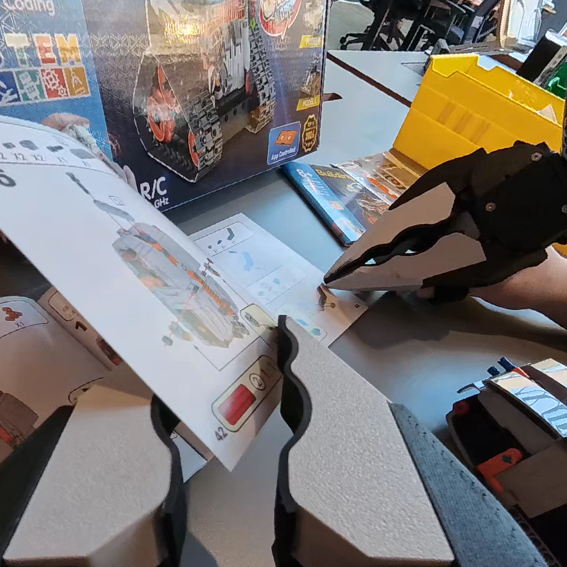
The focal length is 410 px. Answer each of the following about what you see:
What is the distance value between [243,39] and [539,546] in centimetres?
34.9

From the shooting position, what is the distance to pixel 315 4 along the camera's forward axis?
0.376m

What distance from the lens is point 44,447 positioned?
0.239 ft

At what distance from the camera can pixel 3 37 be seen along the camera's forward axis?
173 mm

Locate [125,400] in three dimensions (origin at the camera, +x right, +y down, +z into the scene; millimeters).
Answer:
(-37, 28, 88)

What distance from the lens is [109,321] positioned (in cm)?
9.6

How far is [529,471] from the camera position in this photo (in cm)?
20.6

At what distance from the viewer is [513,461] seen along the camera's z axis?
0.690 feet

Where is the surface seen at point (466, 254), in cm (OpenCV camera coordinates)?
(11.8, -1.3, 29.5)

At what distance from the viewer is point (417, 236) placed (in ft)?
1.056

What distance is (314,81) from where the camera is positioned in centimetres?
40.6

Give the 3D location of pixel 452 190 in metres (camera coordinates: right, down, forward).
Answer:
(0.111, -0.057, 0.311)

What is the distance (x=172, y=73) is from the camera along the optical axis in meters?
0.255
